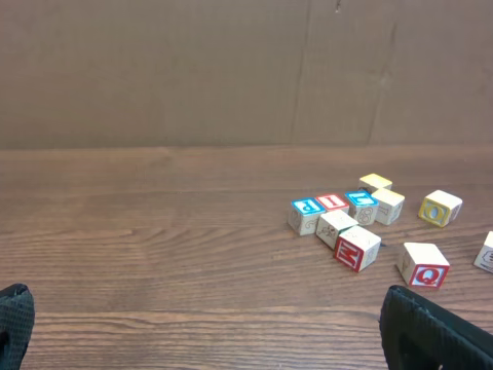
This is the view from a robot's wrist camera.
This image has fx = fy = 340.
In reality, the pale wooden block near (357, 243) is four centimetres wide.
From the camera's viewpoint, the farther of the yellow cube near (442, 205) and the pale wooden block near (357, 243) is the yellow cube.
